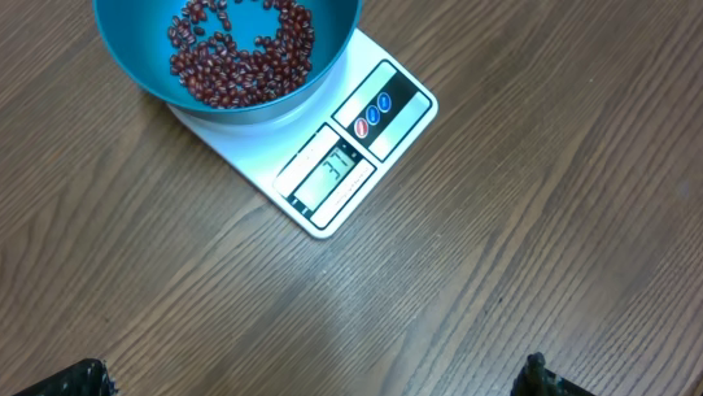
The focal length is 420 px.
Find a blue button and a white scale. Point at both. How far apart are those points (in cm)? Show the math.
Blue button: at (385, 103), depth ~ 34.0 cm
White scale: at (313, 156), depth ~ 33.1 cm
Offset across the image ~ 7.4 cm
Depth offset = 34.0 - 33.1 = 0.9 cm
Total distance = sqrt(offset across the image**2 + depth offset**2) = sqrt(7.4**2 + 0.9**2) = 7.5 cm
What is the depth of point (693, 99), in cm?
36.6
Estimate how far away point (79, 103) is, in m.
0.355
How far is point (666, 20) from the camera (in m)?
0.376
